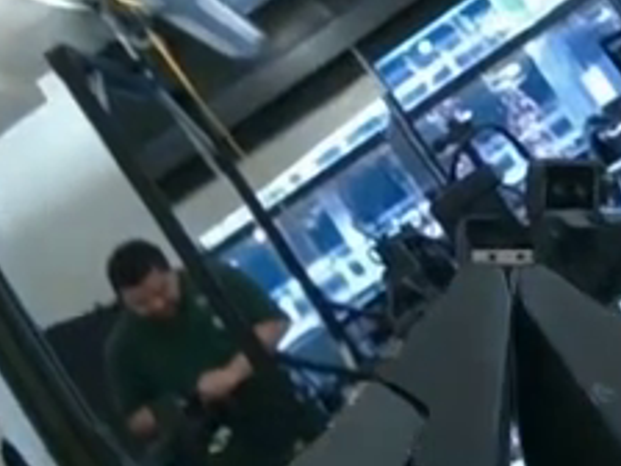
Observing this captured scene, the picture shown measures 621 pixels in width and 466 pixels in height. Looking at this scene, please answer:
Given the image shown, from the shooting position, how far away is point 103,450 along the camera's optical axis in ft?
2.651

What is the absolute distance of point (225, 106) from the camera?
4.705m

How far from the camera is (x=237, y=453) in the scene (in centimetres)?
211.3

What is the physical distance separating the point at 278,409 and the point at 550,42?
9.401 feet

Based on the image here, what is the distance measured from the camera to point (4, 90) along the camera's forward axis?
4.291 m

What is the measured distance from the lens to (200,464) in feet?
6.975

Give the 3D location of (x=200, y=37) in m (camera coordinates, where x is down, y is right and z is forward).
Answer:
(-0.931, -0.510, 4.341)

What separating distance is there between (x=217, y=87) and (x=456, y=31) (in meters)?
1.251

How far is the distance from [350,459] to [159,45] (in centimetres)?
478.5

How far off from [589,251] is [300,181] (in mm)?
4075

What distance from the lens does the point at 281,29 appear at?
4.638m

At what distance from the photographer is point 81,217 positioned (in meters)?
4.321

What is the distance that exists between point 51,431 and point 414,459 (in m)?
0.791

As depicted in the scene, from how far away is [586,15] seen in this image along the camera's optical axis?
168.98 inches

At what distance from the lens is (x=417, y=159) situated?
4511 millimetres

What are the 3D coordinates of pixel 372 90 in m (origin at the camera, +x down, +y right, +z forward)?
(-0.726, 0.320, 4.558)

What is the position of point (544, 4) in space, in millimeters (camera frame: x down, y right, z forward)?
(-1141, 1167, 4342)
